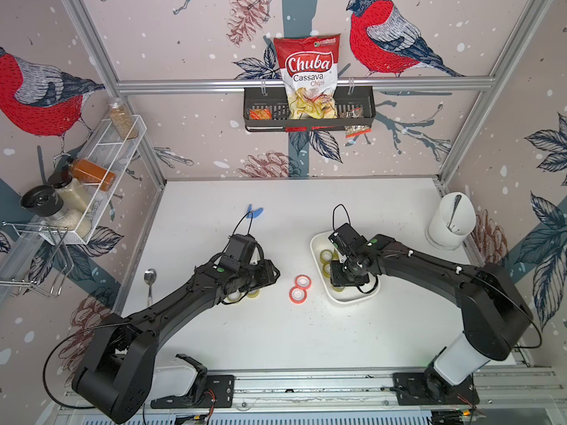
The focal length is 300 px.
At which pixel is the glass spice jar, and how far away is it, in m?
(122, 122), 0.865 m
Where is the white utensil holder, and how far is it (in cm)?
(454, 218), 97.4 cm
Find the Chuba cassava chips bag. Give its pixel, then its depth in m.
(308, 64), 0.817 m
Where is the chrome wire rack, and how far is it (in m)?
(22, 258), 0.590 m
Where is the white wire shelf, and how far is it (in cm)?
(98, 174), 73.3 cm
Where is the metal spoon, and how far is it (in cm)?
(150, 276), 94.0 cm
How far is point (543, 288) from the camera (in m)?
0.795
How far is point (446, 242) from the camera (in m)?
0.971
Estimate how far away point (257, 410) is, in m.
0.725
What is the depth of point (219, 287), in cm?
59.5
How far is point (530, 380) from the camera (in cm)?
76.1
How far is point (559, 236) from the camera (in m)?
0.747
